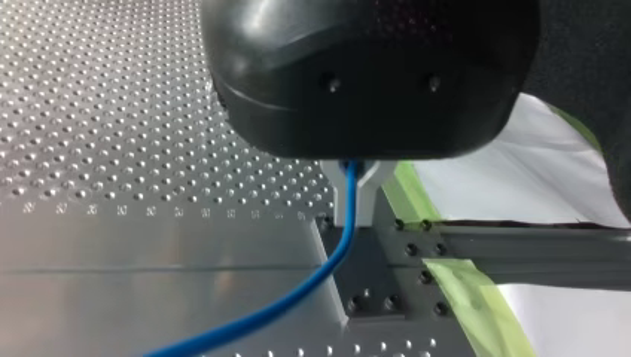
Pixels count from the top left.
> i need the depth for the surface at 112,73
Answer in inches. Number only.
18.5
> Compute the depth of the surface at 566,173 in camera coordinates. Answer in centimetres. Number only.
61.8
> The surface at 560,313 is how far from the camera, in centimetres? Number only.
37.8
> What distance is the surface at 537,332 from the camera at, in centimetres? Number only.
35.5
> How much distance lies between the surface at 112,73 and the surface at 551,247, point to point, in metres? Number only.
0.488
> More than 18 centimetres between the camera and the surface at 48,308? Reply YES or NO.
YES
